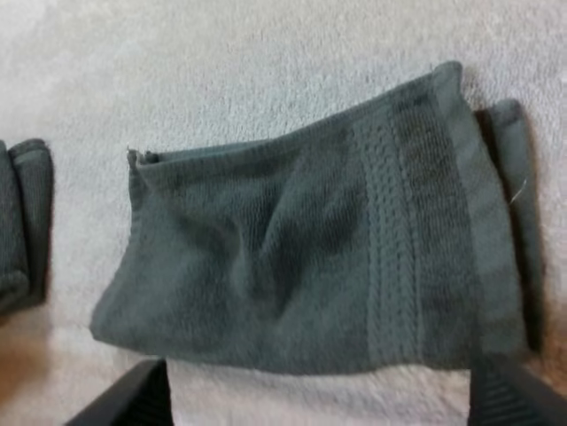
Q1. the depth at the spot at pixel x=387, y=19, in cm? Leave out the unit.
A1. 30.8

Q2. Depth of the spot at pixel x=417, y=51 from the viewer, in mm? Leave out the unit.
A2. 294

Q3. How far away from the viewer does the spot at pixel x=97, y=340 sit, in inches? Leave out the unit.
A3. 16.4

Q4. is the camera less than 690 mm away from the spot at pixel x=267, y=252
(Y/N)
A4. Y.

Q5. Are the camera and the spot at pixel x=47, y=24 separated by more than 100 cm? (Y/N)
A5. N.

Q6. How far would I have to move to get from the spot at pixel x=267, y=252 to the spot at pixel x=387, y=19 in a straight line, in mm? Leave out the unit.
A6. 151

